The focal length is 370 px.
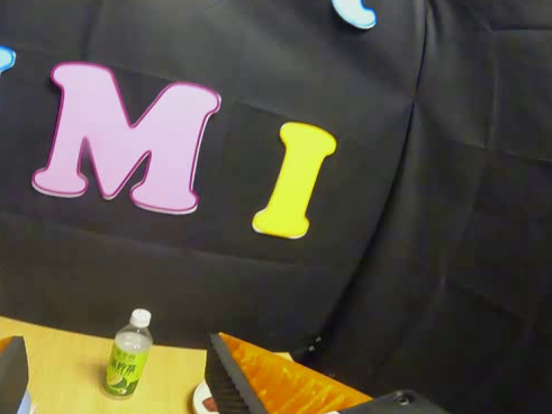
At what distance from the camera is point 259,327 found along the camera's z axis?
0.950 metres

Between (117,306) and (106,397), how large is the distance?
289 millimetres

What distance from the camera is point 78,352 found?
1.934 feet

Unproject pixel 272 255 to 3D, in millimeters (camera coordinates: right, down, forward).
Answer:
(-4, 134, 896)

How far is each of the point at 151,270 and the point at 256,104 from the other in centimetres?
47.7

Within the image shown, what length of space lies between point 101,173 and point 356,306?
0.835 m

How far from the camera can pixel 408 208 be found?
3.323ft

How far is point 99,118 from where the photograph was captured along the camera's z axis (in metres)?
0.631

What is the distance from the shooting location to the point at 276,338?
99.2 cm

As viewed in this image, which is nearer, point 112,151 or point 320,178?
point 112,151

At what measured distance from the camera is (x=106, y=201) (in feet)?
2.232

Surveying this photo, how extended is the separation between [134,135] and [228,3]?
40.1cm

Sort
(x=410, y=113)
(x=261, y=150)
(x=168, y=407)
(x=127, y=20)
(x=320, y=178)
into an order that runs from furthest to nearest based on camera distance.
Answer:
(x=410, y=113) → (x=320, y=178) → (x=261, y=150) → (x=127, y=20) → (x=168, y=407)

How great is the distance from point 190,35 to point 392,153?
0.637 metres

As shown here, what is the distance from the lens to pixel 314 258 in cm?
96.0

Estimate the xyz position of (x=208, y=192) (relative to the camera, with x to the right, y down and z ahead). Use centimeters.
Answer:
(-14.3, -3.4, 77.7)

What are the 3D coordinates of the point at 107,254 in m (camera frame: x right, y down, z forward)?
(-0.348, 0.120, 0.711)

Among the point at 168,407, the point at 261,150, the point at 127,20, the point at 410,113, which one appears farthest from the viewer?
the point at 410,113

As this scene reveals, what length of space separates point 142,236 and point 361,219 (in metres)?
0.584

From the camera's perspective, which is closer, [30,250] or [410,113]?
[30,250]

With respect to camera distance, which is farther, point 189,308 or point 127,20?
point 189,308

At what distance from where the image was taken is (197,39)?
0.684 meters

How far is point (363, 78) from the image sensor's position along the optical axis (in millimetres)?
899
